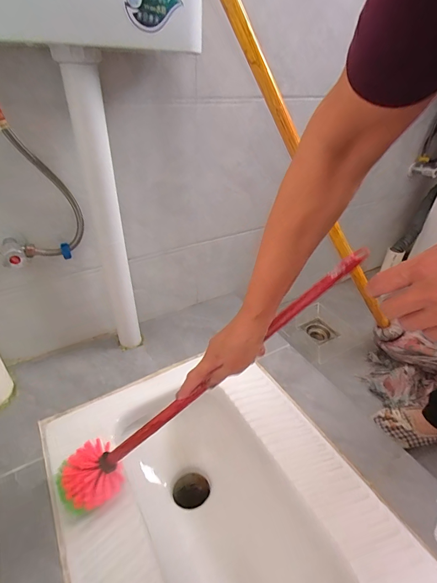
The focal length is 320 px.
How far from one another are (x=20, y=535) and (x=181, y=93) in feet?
2.432

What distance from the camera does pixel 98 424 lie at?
0.582m

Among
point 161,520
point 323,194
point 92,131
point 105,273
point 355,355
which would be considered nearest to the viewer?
point 323,194

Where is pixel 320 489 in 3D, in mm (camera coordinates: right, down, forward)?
(158, 309, 500)

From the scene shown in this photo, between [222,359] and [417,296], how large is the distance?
0.225 m

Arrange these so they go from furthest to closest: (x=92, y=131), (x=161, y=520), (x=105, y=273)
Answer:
(x=105, y=273) > (x=161, y=520) > (x=92, y=131)

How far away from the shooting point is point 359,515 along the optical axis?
18.56 inches

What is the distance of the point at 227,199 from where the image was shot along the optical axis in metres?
0.756

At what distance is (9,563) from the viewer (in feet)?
1.357

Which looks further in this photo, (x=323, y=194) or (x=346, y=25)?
(x=346, y=25)

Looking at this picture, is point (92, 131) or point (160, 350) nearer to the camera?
point (92, 131)

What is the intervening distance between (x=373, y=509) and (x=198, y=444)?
1.105 ft

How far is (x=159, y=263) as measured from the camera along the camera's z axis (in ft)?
2.477

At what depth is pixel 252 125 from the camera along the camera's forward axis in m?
0.696

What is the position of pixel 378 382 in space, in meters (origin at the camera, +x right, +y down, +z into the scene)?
(0.409, 0.234, 0.824)

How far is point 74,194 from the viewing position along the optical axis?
0.566m

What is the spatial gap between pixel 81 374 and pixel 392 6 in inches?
27.64

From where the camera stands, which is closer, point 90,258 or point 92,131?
point 92,131

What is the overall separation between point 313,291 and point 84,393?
0.479 meters

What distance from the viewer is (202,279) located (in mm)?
833

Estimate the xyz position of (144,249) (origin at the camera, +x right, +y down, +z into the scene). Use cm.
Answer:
(-16.5, -9.3, 71.5)

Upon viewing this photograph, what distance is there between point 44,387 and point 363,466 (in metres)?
0.599

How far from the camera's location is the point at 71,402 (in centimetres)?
60.8
